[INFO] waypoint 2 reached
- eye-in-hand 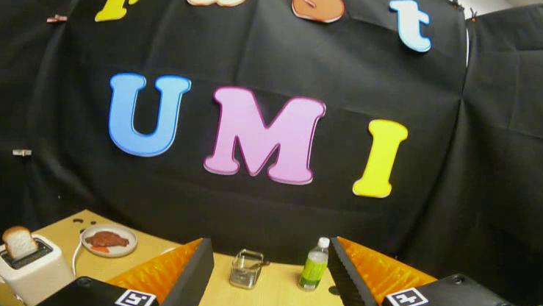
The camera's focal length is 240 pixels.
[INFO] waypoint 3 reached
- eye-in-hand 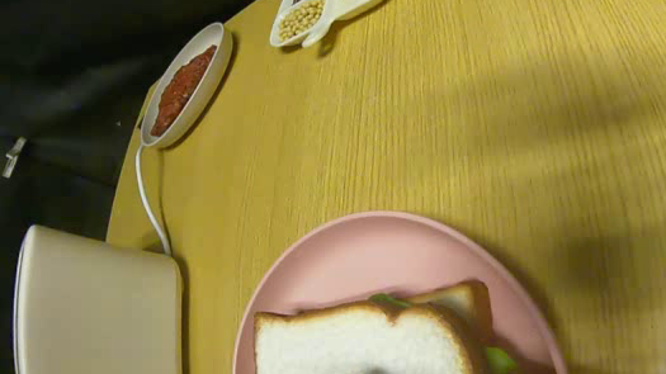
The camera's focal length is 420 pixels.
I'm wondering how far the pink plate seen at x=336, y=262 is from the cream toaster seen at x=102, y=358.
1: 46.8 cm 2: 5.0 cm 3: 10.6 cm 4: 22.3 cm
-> 4
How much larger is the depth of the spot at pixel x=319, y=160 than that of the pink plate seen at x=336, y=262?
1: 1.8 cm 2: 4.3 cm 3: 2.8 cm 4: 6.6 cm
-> 4
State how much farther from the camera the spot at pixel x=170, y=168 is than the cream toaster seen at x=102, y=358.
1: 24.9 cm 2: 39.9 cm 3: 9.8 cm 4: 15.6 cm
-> 1
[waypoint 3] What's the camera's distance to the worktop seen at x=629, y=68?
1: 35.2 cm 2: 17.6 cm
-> 2
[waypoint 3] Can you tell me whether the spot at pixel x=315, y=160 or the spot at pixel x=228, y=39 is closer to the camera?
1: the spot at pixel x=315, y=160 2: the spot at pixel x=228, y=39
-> 1
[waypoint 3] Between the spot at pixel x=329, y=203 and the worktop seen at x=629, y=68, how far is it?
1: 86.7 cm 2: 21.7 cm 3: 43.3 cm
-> 2
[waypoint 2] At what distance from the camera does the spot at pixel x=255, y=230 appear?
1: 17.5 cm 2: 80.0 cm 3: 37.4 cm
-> 2
